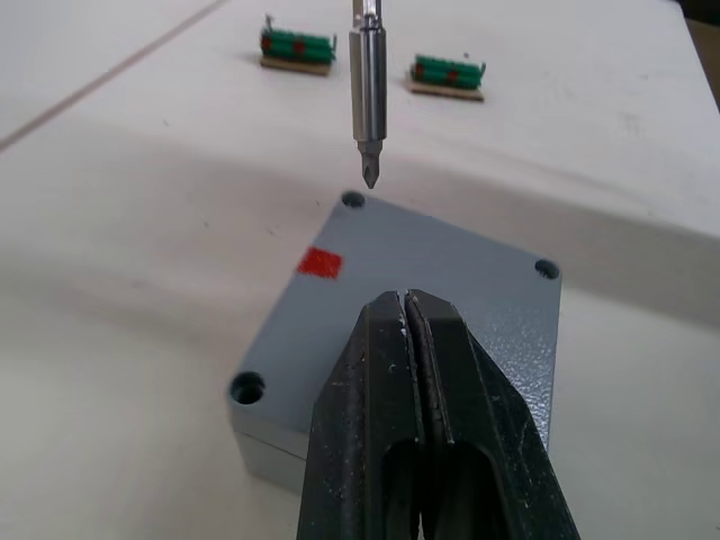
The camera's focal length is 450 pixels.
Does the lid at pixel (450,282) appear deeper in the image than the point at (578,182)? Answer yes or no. no
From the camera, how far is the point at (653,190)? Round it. That's 27 cm.
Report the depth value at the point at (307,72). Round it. It's about 28 cm away.
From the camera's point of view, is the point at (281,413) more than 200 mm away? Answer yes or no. no
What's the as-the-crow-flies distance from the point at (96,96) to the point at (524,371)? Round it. The distance is about 25 cm.
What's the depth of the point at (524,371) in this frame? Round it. It's roughly 11 cm from the lens.
